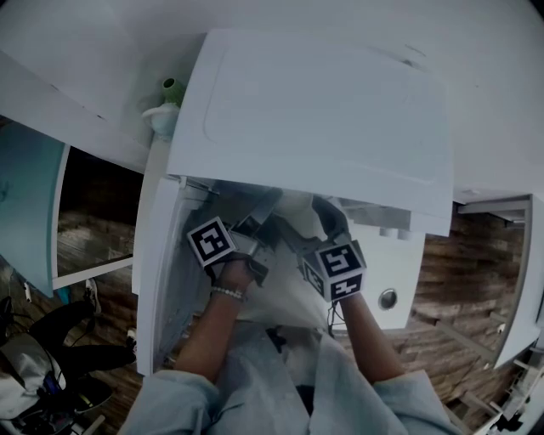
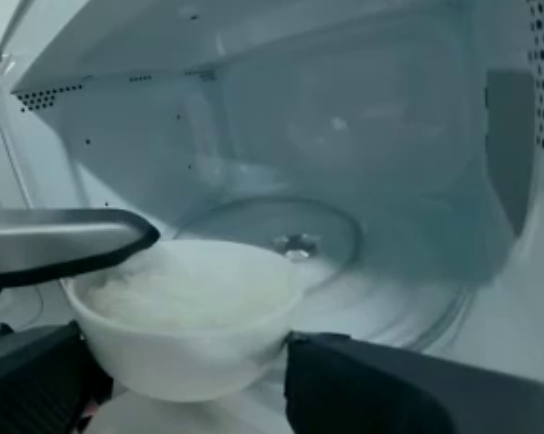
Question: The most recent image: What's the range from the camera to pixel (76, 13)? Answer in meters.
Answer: 0.076 metres

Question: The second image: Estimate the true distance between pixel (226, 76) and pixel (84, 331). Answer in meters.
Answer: 0.336 metres

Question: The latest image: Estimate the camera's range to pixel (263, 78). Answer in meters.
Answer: 0.317 metres

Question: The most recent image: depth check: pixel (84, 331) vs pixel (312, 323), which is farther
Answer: pixel (312, 323)

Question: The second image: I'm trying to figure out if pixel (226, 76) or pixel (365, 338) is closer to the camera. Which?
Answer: pixel (365, 338)

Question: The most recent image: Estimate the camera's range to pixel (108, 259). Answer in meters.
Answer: 0.102 metres

